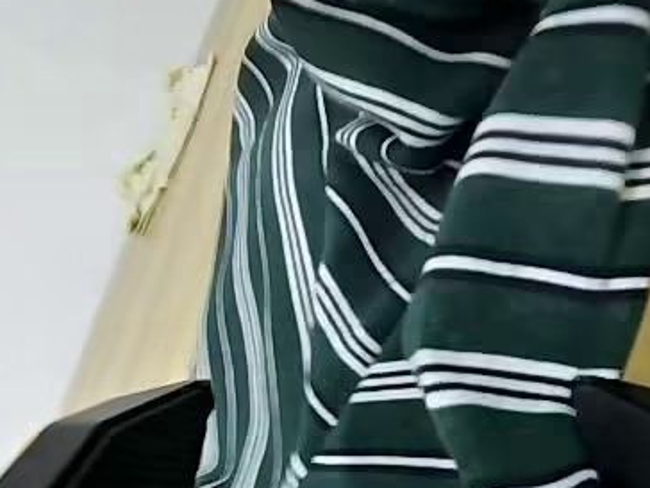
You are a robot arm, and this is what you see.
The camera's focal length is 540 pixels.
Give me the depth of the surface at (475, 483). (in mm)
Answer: The camera is 83 mm from the surface at (475, 483).
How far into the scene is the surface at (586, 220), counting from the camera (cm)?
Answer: Roughly 9.7 cm.
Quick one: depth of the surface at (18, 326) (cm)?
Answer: Somewhere near 69.3 cm.
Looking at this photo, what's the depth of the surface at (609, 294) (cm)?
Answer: Close to 9.3 cm.
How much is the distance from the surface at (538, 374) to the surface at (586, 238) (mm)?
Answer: About 27 mm apart.
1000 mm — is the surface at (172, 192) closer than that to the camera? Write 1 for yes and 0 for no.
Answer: 1
